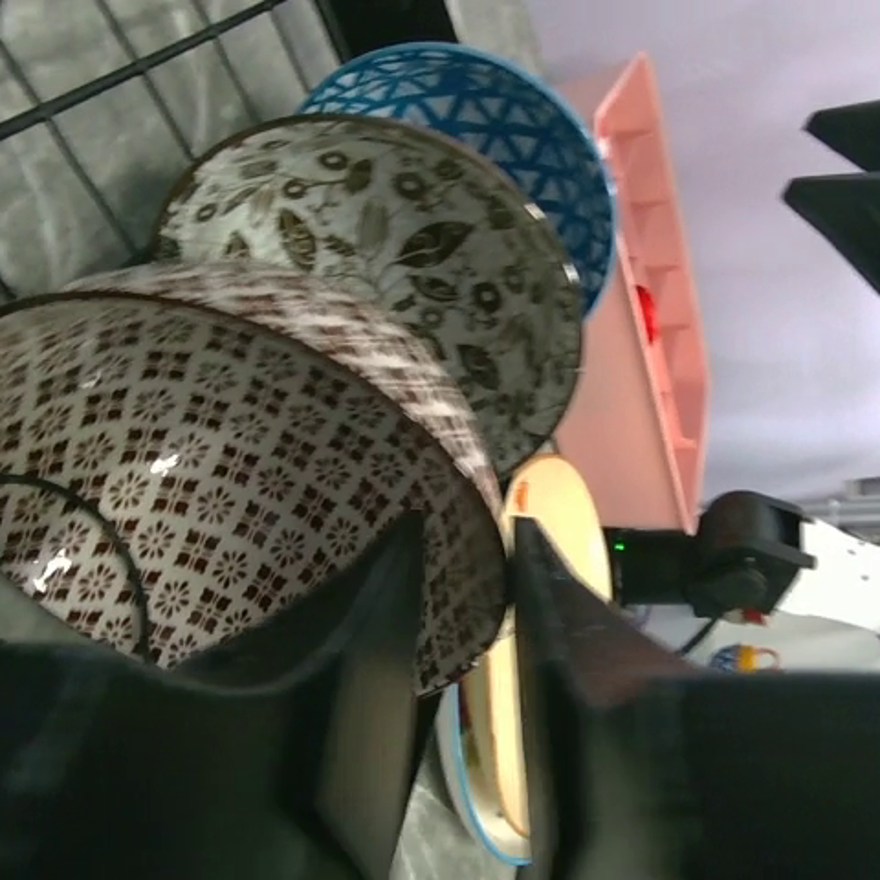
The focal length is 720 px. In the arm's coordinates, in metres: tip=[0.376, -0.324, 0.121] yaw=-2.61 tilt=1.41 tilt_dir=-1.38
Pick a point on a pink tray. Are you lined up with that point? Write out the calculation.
Pink tray: pixel (631, 431)
Spot straight below the gripper: (203, 552)
Error right in the picture ≈ 0.315 m
Error up in the picture ≈ 0.130 m
Picture right, in the arm's axes = (cos(yaw), sin(yaw)) = (cos(-2.61), sin(-2.61)) = (-0.862, -0.507)
Picture up, in the arm's axes = (-sin(yaw), cos(yaw)) = (0.507, -0.862)
Move = error right · picture right + error up · picture up = 0.315 · (-0.862, -0.507) + 0.130 · (0.507, -0.862) = (-0.206, -0.272) m
New position = tip + move = (0.376, -0.324) + (-0.206, -0.272) = (0.170, -0.596) m
Length of the move = √((-0.206)² + (-0.272)²) = 0.341 m
Lined up (within 0.02 m)? 0.341 ≥ 0.02, so no
